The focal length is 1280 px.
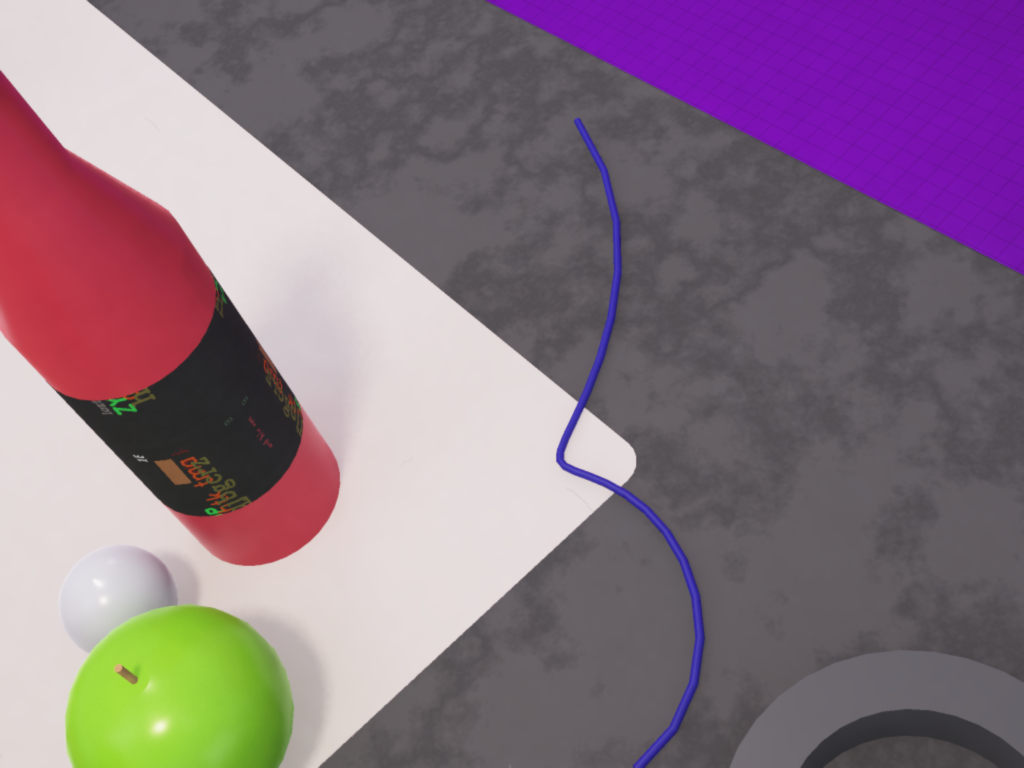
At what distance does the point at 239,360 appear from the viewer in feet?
1.328

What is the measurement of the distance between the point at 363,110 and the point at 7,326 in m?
0.269

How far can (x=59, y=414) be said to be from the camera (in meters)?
0.535

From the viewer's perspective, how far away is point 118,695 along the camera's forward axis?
381 mm

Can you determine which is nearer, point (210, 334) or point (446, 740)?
point (210, 334)

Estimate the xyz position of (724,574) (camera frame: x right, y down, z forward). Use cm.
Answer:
(7.1, 6.4, 42.9)

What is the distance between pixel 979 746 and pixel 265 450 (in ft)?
0.791

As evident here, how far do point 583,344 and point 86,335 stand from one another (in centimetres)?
20.1

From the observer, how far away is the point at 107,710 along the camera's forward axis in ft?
1.248

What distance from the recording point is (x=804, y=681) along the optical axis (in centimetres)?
37.9

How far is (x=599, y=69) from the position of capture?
57.6cm

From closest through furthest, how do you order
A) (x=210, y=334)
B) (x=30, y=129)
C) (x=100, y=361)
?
(x=30, y=129)
(x=100, y=361)
(x=210, y=334)

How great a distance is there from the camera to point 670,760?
399mm

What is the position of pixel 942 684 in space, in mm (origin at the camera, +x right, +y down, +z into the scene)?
(124, 87, 370)

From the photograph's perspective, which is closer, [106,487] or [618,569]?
[618,569]

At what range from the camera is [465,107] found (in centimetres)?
58.2

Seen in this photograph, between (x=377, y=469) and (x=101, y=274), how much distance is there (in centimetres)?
15.9
